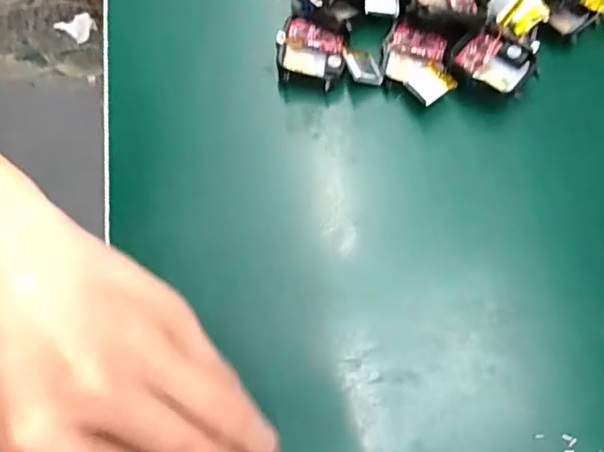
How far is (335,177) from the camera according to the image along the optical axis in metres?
0.28

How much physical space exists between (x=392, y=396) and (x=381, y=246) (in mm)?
75

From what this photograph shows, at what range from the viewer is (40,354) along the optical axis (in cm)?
17.7

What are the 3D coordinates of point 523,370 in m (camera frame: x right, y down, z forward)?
(0.111, 0.072, 0.243)

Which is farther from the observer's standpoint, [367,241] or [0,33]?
[0,33]

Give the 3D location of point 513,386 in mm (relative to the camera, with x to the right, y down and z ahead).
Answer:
(105, 79, 240)

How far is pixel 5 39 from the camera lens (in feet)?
3.89

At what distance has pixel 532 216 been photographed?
261 mm

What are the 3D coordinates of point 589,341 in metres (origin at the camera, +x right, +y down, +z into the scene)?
(0.148, 0.059, 0.245)

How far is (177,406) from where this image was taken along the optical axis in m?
0.18

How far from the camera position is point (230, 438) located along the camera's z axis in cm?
19.5

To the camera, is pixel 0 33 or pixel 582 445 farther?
pixel 0 33

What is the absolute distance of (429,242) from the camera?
0.26 meters

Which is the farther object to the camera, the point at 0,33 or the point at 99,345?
the point at 0,33

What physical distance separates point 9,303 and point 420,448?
0.587 feet

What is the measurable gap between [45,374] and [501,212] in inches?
8.43

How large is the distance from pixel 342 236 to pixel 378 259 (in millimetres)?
23

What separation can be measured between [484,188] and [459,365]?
9.4 cm

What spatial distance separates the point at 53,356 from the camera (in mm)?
176

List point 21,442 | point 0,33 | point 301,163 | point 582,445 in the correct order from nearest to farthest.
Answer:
point 21,442, point 582,445, point 301,163, point 0,33

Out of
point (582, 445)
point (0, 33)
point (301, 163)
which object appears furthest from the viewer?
point (0, 33)

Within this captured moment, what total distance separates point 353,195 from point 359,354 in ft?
0.28

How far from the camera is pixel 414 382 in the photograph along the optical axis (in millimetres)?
244
